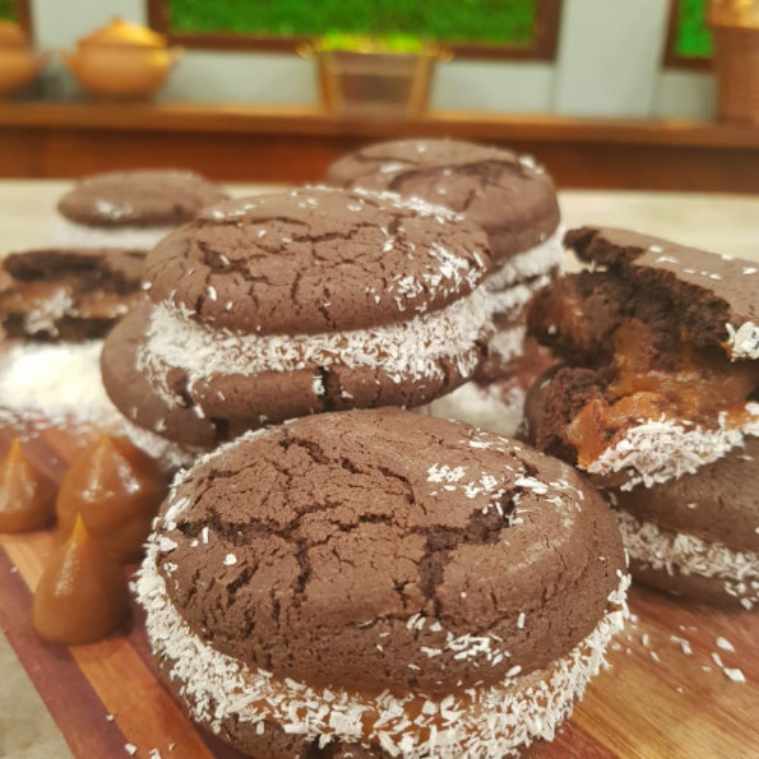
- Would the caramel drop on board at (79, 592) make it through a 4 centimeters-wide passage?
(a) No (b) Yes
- (b) Yes
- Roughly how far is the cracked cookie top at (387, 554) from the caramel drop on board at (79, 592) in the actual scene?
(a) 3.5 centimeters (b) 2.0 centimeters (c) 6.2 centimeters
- (c) 6.2 centimeters
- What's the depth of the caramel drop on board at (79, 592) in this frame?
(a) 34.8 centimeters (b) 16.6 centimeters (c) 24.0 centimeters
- (c) 24.0 centimeters
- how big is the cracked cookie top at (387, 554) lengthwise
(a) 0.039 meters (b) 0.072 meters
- (b) 0.072 meters
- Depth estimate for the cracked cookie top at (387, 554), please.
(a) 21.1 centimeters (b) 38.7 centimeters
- (a) 21.1 centimeters
